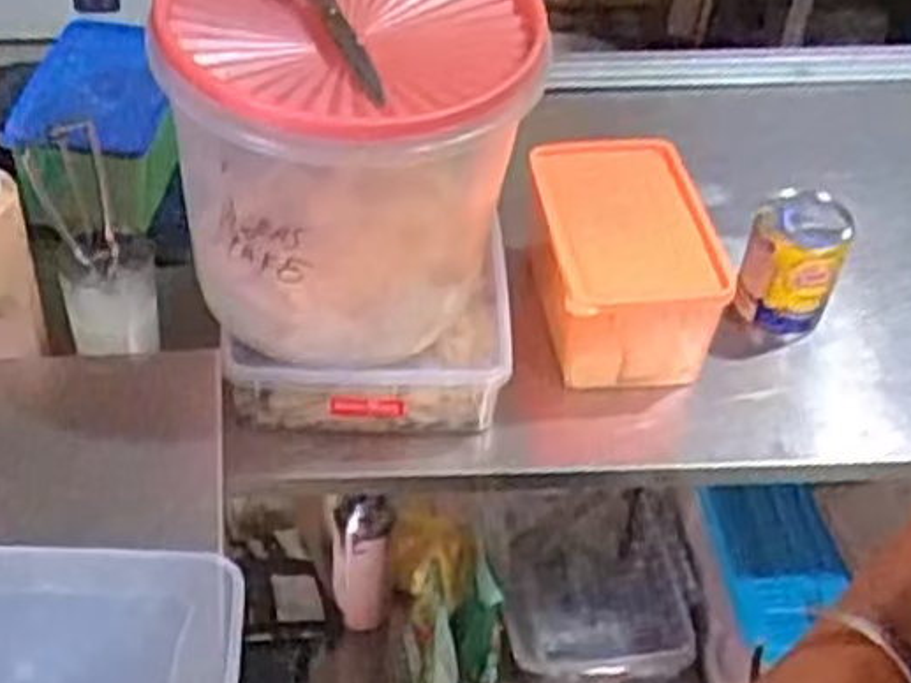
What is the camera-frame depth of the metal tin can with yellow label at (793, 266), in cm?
100.5
